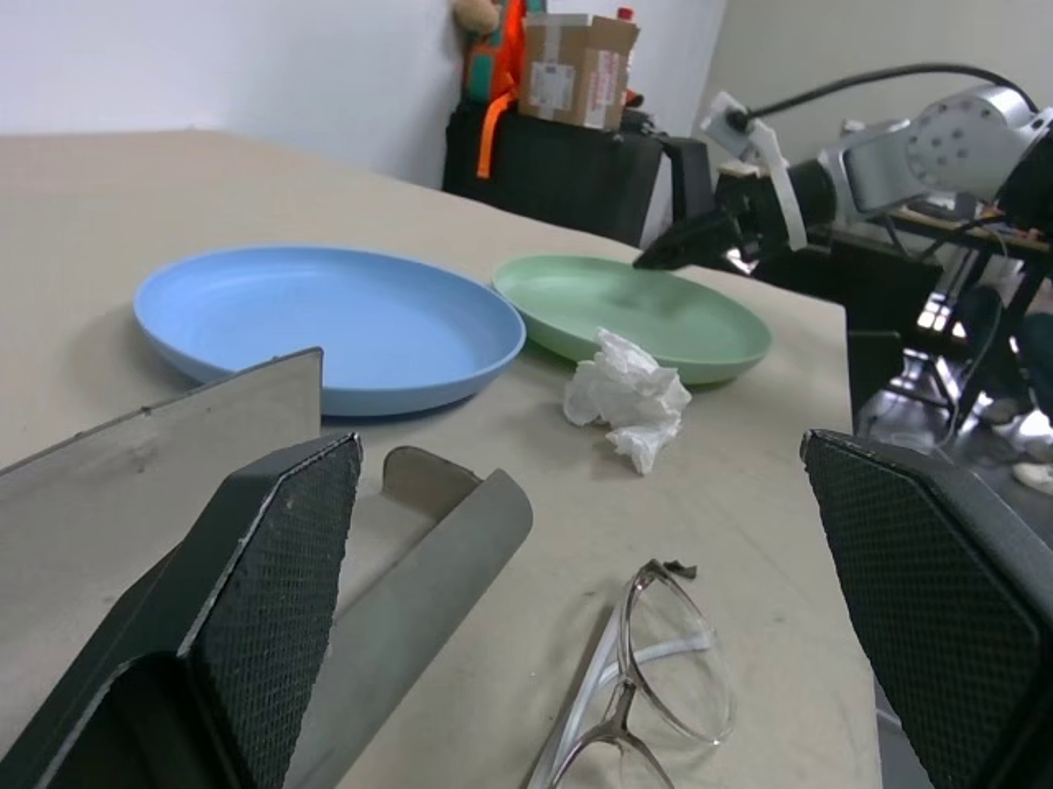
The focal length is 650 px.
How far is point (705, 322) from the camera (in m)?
0.462
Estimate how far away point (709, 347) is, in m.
0.430
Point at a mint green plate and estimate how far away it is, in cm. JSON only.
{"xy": [700, 332], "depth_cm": 45.3}
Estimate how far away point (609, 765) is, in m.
0.156
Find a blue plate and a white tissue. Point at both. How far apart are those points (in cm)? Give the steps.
Blue plate: at (415, 336), depth ≈ 36.7 cm
White tissue: at (622, 390), depth ≈ 31.6 cm
Gap in the image plane ≈ 11.4 cm
Depth gap = 36.7 - 31.6 = 5.1 cm
Straight-line distance = √(gap in the image plane² + depth gap²) = √(11.4² + 5.1²) = 12.5 cm
